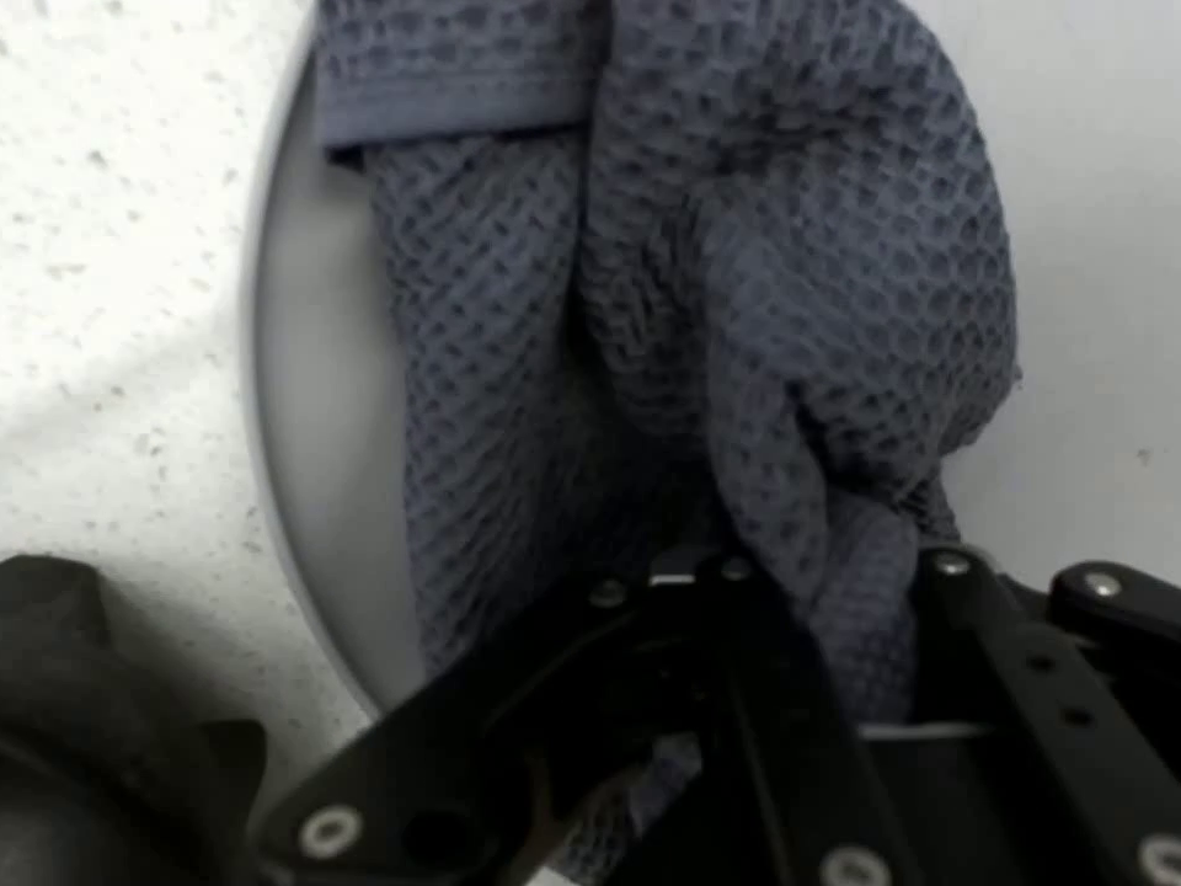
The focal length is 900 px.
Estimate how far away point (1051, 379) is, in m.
0.179
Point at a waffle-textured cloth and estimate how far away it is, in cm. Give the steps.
Position in the image: (690, 223)
Opposite edges: (406, 359), (1014, 359)
Size in pixels = 1014 - 406 = 608 px
Actual size ≈ 9.4 cm
Distance = focal length · actual size / size in pixels = 900 · 9.4 / 608 = 13.9 cm
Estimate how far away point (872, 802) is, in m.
0.076
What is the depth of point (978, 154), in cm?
12.9
